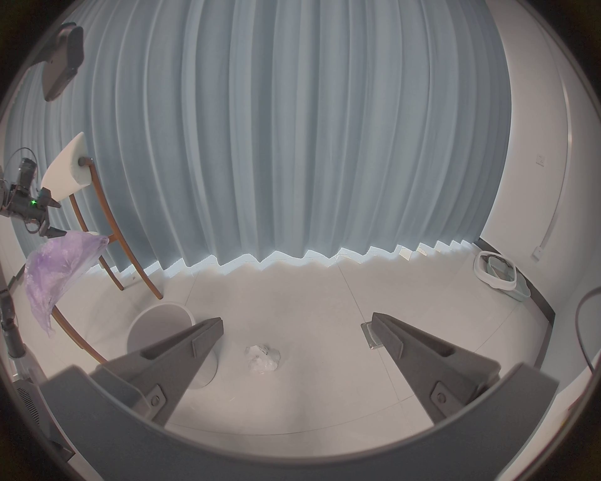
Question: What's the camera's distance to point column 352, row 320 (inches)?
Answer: 24.1 in

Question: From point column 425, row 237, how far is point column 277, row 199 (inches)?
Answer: 38.9 in

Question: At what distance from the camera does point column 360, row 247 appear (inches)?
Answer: 36.6 in

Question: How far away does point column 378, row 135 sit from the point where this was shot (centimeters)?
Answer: 60.1 cm

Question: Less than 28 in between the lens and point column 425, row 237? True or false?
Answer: False

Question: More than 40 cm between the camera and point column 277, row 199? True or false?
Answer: True

